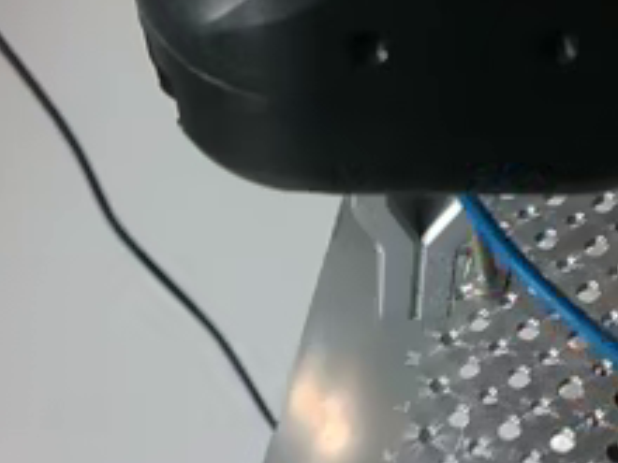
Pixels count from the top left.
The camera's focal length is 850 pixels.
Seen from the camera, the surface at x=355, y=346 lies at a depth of 35.4cm.
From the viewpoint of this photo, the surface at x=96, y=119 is 45.5cm away.
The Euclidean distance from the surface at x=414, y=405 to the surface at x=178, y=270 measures 13.4cm.
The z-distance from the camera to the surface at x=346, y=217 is 38.1cm.
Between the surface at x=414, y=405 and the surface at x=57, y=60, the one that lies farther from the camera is the surface at x=57, y=60.
